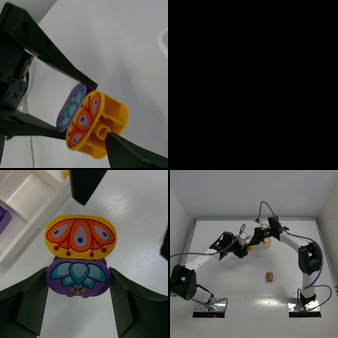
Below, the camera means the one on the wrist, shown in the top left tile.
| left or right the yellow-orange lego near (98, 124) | Right. |
